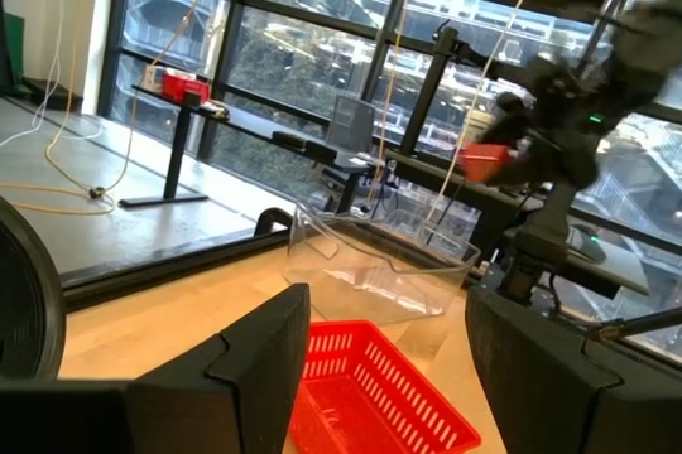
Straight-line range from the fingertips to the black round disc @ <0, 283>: 14.3 centimetres.
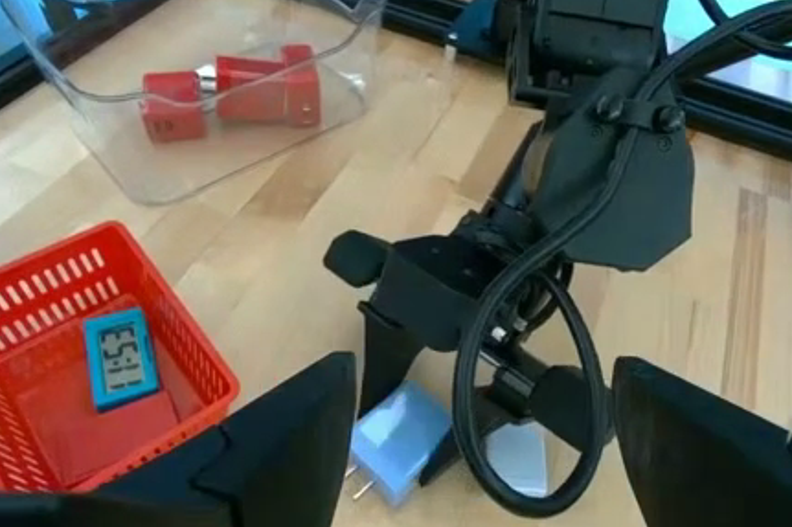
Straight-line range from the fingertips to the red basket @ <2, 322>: 35.6 centimetres.
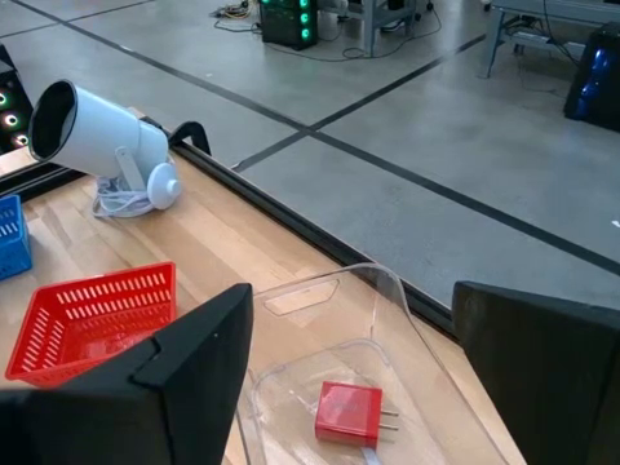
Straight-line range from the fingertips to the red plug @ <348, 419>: 29.8 centimetres.
